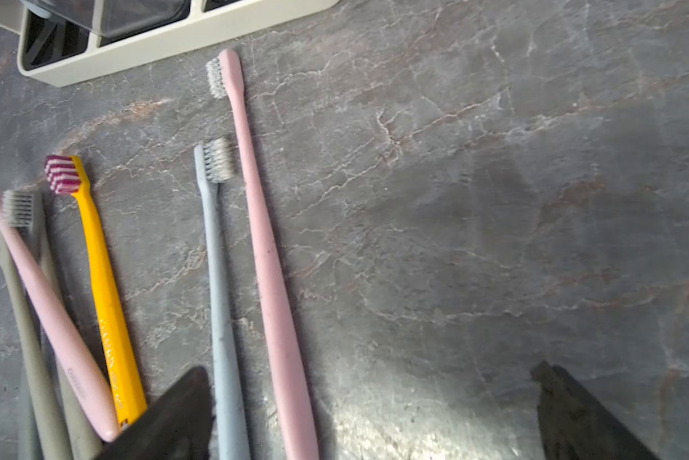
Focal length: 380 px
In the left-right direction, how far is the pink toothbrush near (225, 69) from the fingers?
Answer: Left by 7.5 cm
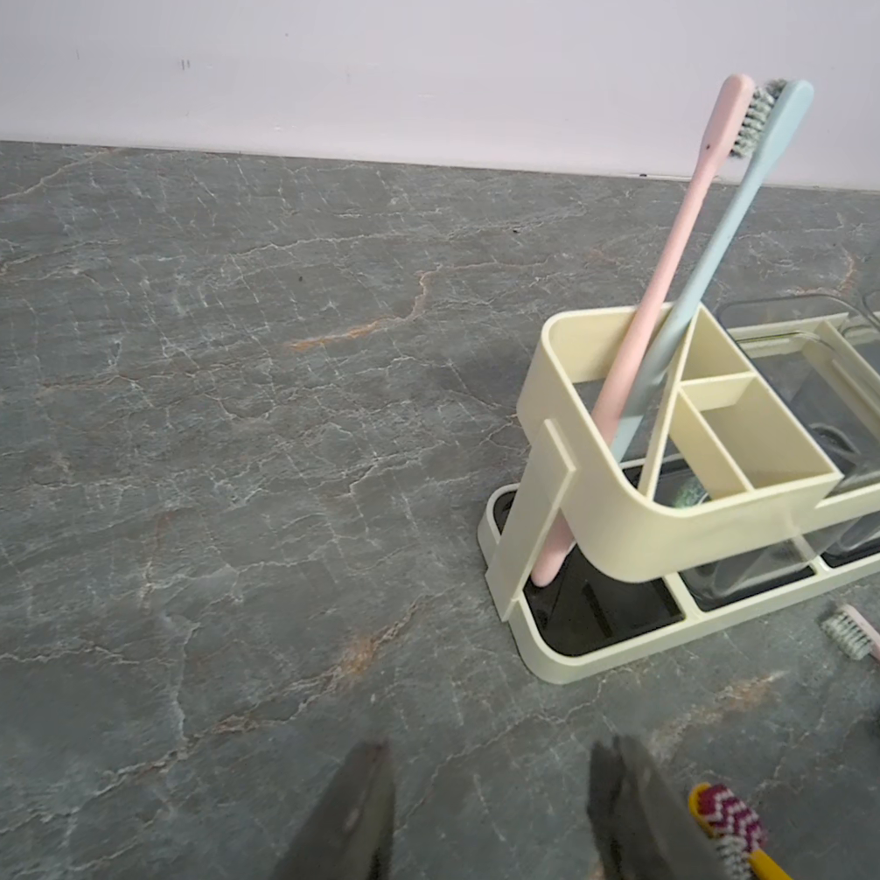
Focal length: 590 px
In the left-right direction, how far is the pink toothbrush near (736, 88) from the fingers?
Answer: Right by 7.7 cm
